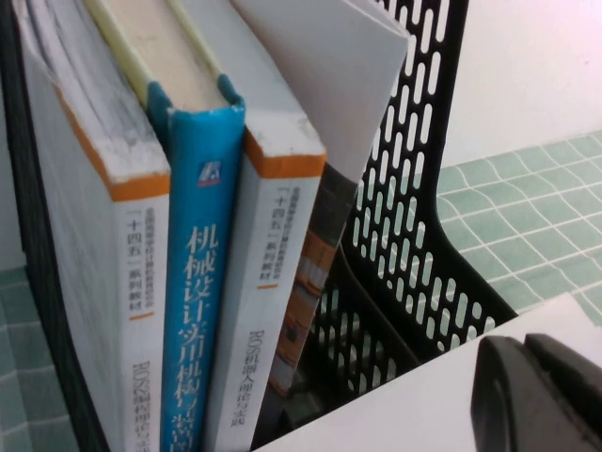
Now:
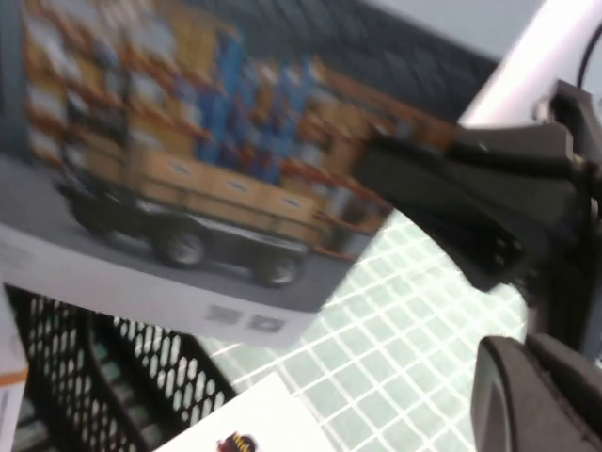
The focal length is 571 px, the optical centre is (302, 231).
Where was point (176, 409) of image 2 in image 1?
[428, 341]
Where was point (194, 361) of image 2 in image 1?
[450, 282]
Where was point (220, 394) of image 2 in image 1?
[488, 320]
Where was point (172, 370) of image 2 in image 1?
[422, 296]
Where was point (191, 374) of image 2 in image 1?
[447, 299]
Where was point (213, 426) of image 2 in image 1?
hidden
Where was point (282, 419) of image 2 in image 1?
[581, 349]
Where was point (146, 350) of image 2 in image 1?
[389, 276]
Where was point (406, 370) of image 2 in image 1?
out of view
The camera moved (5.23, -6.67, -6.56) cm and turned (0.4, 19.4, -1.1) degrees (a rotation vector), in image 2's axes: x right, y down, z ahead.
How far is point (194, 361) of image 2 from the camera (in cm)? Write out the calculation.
In image 1: (450, 282)
Lens distortion: small
Corrected for the turn = (450, 282) rotated by (-0.4, -19.4, 1.1) degrees = (252, 285)
Disparity in y = 285 - 361 = -76 px
Pixels from centre = 285 - 231 = 54 px
Depth = (focal length * move down - pixels from centre * move ahead) / disparity = (571 * (-6.67) - 54 * (-6.56)) / (-76) = (-3808.57 - (-354.24)) / (-76) = -3454.33 / (-76) = 45.5 cm
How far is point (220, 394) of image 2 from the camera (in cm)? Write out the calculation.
In image 1: (488, 320)
Lens distortion: small
Corrected for the turn = (488, 320) rotated by (-0.4, -19.4, 1.1) degrees = (287, 321)
Disparity in y = 321 - 394 = -73 px
Pixels from centre = 321 - 231 = 90 px
Depth = (focal length * move down - pixels from centre * move ahead) / disparity = (571 * (-6.67) - 90 * (-6.56)) / (-73) = (-3808.57 - (-590.4)) / (-73) = -3218.17 / (-73) = 44.1 cm
